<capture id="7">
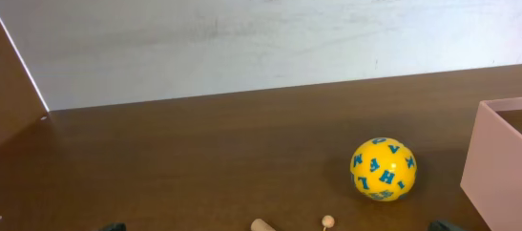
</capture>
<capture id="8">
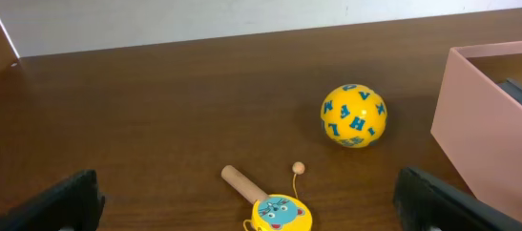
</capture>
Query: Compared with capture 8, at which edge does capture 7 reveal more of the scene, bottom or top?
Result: Top.
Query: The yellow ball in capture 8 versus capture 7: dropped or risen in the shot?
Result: Risen.
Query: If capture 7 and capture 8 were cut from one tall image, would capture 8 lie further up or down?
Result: Down.
